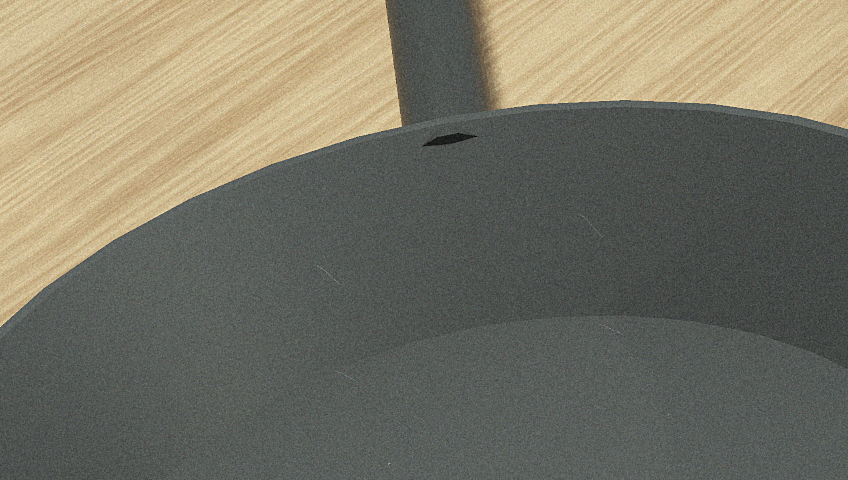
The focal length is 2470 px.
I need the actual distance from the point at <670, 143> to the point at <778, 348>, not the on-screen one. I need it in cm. About 5.3 centimetres
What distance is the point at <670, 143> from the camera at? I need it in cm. About 55.7 centimetres
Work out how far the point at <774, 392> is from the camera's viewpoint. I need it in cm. About 53.1 centimetres
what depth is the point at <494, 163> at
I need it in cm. About 56.8 centimetres
